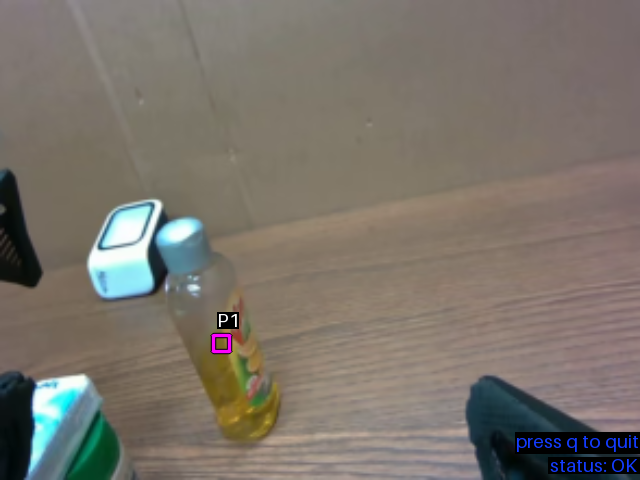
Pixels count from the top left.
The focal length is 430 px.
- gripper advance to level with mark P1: 15.7 cm
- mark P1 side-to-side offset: 2.7 cm to the left
